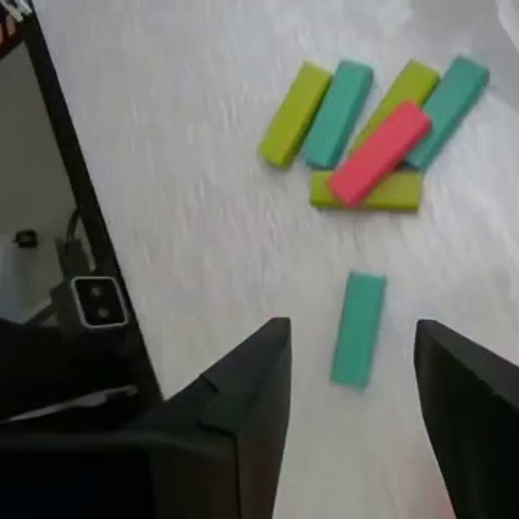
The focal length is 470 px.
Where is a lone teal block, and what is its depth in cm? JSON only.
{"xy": [358, 330], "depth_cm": 31.8}
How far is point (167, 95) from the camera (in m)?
0.404
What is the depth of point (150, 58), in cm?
41.4
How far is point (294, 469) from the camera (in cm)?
34.2
